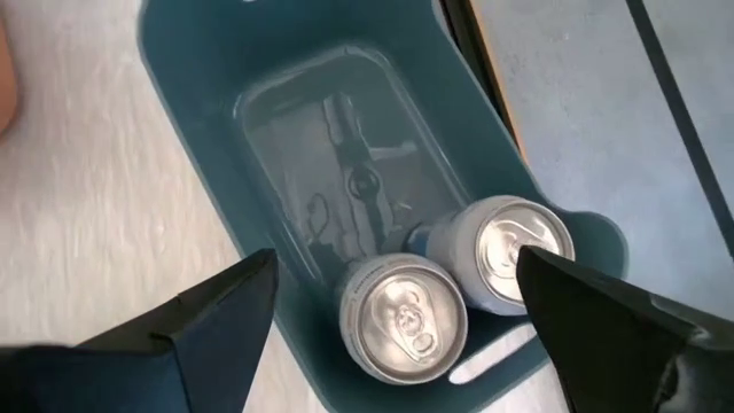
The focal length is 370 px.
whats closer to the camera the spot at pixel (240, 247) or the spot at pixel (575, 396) The spot at pixel (575, 396) is nearer the lens.
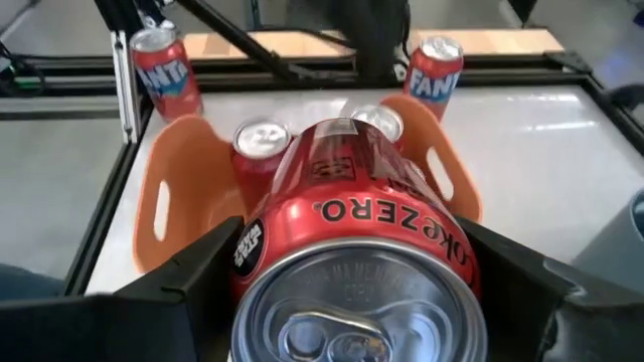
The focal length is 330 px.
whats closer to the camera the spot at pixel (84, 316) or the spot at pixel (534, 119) The spot at pixel (84, 316) is nearer the lens.
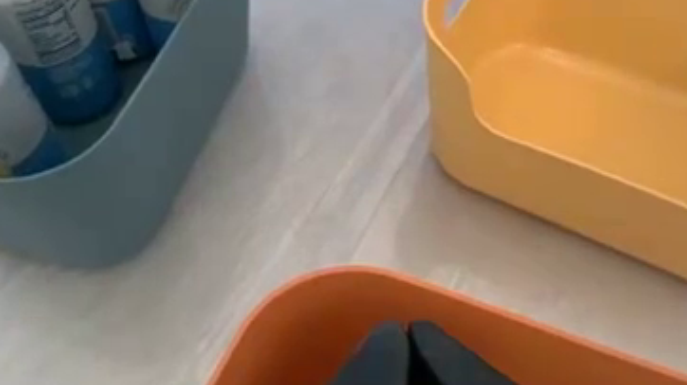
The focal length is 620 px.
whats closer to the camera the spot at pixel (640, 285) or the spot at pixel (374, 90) The spot at pixel (640, 285) is nearer the lens.
